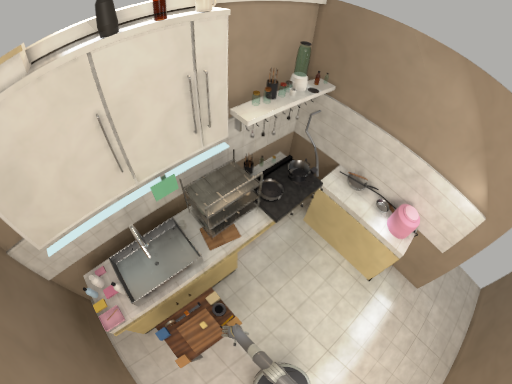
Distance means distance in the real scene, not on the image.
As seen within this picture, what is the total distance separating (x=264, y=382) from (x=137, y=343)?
1.500 meters

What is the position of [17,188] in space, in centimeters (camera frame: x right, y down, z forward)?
(-133.6, -2.0, 82.7)

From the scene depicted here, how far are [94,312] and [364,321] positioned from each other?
3398 millimetres

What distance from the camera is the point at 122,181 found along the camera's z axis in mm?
1422

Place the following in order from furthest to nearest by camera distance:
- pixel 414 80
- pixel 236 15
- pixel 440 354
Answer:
pixel 440 354 → pixel 414 80 → pixel 236 15

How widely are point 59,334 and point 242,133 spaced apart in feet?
8.707

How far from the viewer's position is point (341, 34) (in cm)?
186.2

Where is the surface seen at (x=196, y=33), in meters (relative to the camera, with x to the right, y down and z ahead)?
(-0.339, -0.902, 1.096)

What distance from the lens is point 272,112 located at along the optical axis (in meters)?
1.861

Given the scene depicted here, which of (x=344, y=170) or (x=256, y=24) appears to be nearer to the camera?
(x=256, y=24)

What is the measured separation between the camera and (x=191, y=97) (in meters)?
1.354

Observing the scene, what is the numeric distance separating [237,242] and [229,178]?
0.580 meters

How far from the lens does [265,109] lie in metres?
1.853

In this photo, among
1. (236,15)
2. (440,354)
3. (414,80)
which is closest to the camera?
(236,15)

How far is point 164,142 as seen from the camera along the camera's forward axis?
1487 millimetres

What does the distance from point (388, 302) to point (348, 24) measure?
333.2 cm

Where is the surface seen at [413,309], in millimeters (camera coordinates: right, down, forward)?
(2207, 1646, 2482)

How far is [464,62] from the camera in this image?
1.124 meters

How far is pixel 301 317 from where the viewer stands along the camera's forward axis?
2468mm

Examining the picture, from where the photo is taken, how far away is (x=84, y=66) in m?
0.794

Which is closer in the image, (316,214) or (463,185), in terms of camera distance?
(463,185)

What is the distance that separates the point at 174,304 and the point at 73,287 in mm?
1255

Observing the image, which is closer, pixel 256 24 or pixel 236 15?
pixel 236 15
